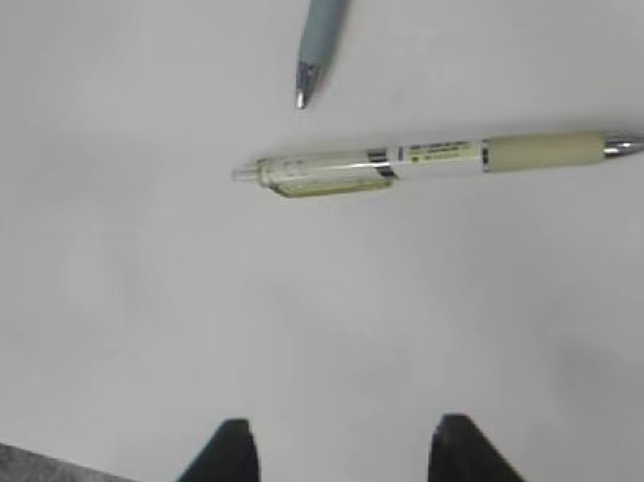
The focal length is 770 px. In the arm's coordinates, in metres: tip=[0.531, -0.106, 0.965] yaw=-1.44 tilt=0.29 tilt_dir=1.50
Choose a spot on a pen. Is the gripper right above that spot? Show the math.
Pen: at (362, 169)
Spot straight below the gripper: (465, 179)
Error right in the picture ≈ -0.036 m
Error up in the picture ≈ 0.003 m
Picture right, in the arm's axes = (cos(yaw), sin(yaw)) = (cos(-1.44), sin(-1.44)) = (0.130, -0.991)
Picture up, in the arm's axes = (-sin(yaw), cos(yaw)) = (0.991, 0.130)
Move = error right * picture right + error up * picture up = -0.036 * (0.130, -0.991) + 0.003 * (0.991, 0.130) = (-0.002, 0.036) m
Goal = tip + move = (0.531, -0.106) + (-0.002, 0.036) = (0.529, -0.070) m
Distance to move = sqrt((-0.002)^2 + 0.036^2) = 0.036 m
Lined up (within 0.02 m)? 0.036 >= 0.02, so no
